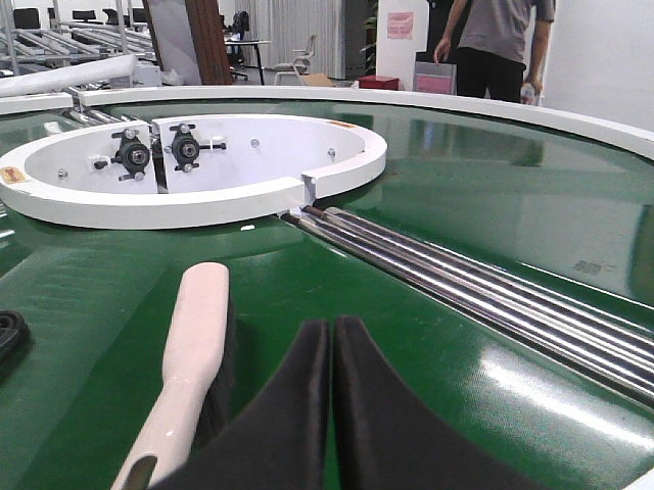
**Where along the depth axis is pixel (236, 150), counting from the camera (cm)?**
Estimated at 115.2 cm.

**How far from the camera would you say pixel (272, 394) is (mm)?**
Somewhere near 84 mm.

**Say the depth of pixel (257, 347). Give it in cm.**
41.2 cm, roughly.

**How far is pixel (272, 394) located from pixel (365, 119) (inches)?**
About 51.2 in.

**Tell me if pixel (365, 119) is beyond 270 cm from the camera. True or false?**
False

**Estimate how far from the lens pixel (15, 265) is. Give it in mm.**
Roughly 540 mm from the viewpoint.

